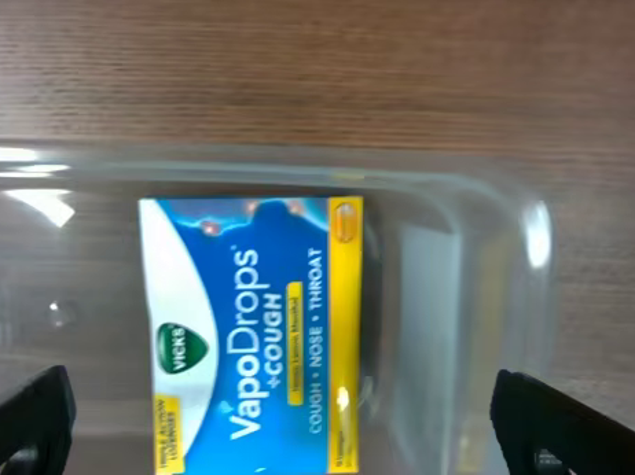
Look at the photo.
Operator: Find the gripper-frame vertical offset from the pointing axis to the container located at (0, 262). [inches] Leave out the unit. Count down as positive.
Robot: 1.0
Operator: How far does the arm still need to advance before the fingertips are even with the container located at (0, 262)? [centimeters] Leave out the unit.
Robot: 9.9
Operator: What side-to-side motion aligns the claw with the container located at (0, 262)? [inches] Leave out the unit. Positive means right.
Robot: -5.2
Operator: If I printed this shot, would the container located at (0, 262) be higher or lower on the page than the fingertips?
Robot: higher
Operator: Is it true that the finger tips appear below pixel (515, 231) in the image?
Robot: yes
